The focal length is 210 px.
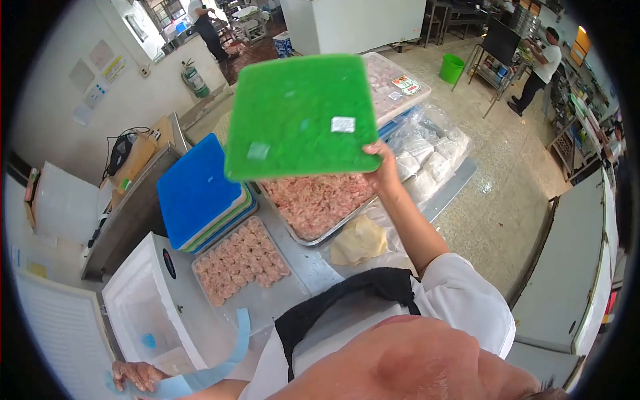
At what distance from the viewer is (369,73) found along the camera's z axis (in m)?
0.594

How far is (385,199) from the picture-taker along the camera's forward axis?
1.251 ft

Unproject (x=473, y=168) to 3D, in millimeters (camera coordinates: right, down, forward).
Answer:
(1356, -299, 1406)

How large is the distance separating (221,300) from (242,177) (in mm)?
415

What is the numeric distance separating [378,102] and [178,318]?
35.69 inches

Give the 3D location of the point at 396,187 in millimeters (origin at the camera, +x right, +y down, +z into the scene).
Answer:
(144, -27, 359)

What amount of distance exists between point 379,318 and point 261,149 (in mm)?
343

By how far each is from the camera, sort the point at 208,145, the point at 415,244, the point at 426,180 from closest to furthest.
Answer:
the point at 415,244
the point at 426,180
the point at 208,145

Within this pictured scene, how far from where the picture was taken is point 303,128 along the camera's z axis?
0.369 meters

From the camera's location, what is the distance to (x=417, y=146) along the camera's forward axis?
1.876 ft

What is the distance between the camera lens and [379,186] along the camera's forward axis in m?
0.373

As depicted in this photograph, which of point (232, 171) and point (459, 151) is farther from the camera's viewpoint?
point (459, 151)

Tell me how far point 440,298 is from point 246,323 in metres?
0.535

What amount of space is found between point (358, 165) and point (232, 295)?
527 mm

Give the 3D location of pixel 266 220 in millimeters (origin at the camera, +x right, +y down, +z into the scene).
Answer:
(-160, 55, 606)

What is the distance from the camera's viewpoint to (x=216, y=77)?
188.1cm

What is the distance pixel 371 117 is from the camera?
360 millimetres

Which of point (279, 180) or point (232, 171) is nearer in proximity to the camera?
point (232, 171)

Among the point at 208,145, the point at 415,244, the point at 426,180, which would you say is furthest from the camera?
the point at 208,145

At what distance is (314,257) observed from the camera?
1.870ft

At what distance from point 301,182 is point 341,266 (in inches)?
10.08

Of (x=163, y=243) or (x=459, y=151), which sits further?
(x=163, y=243)

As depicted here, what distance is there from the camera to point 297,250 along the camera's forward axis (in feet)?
1.911
